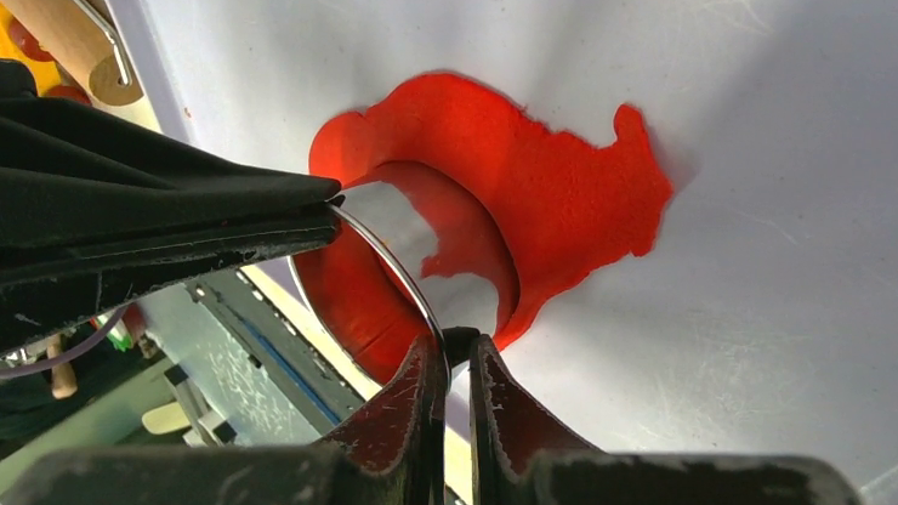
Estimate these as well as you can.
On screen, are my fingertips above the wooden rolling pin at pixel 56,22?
no
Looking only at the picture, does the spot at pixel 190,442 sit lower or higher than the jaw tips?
lower
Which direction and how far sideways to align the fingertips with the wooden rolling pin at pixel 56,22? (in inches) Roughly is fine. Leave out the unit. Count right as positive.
-8
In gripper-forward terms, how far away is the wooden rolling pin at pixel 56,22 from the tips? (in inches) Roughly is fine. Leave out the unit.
6
